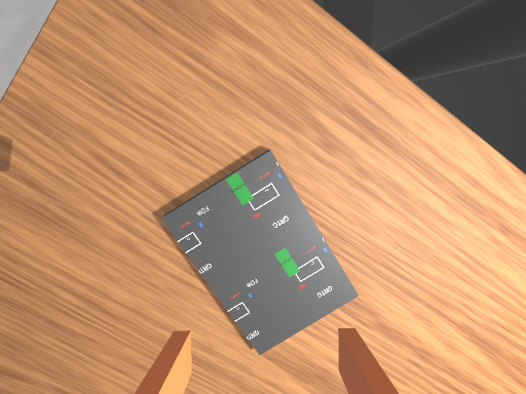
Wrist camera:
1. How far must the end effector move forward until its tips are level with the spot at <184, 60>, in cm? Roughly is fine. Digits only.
19
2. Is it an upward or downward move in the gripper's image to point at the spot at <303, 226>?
up
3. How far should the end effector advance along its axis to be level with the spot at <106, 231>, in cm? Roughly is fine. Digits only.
22
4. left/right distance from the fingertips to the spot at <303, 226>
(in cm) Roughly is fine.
right: 4
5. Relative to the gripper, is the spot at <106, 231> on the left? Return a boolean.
True
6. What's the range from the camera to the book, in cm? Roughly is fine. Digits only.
38
